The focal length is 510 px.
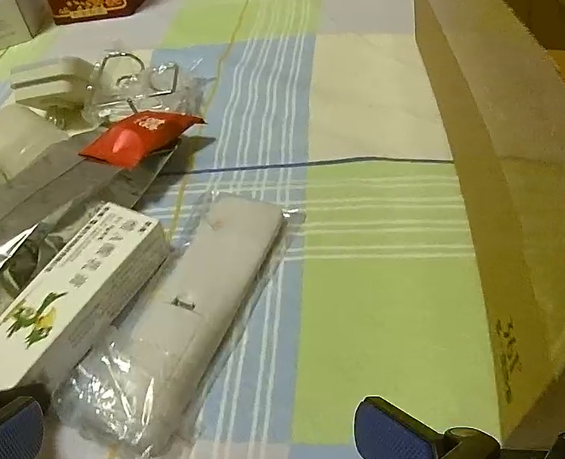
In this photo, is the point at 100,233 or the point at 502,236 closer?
the point at 502,236

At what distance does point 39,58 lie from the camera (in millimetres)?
474

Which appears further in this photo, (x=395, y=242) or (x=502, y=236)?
(x=395, y=242)

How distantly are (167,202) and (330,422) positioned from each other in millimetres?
163

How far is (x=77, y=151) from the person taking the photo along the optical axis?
30.0cm

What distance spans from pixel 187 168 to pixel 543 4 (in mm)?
310

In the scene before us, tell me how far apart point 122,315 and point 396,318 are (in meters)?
0.130

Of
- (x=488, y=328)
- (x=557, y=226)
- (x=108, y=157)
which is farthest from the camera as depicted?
(x=108, y=157)

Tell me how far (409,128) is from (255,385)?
193 millimetres

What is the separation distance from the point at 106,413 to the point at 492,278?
17.3 cm

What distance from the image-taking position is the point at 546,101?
0.135 meters

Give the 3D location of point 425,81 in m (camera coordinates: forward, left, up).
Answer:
(0.357, -0.107, 0.108)

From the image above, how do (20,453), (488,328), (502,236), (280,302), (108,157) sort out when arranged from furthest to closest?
(108,157) > (280,302) > (488,328) > (502,236) > (20,453)

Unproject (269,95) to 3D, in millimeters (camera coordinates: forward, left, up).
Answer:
(361, 7, 96)

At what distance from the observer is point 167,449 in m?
0.193

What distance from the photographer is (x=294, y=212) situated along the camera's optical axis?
280 millimetres

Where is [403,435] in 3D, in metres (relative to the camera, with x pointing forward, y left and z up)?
(0.106, -0.028, -0.045)

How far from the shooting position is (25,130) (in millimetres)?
338

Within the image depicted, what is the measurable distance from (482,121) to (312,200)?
0.107 meters

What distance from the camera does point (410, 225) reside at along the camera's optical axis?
0.266 metres

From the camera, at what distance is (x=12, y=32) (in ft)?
1.645

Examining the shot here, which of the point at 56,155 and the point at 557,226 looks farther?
the point at 56,155

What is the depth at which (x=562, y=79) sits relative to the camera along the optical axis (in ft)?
0.397
